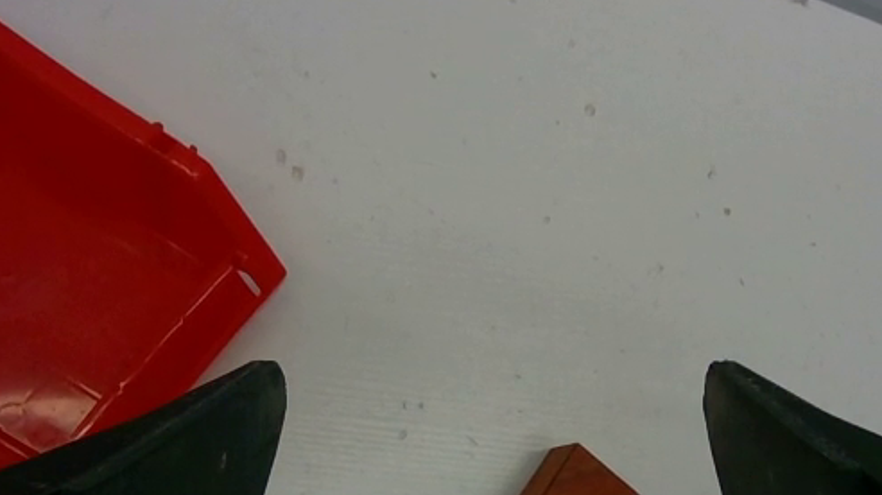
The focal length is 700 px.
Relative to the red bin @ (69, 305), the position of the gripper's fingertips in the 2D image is lower.
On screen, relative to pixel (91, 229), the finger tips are lower.
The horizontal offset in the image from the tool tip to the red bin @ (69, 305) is 181 mm left.
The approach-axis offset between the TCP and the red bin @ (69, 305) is 109 mm.
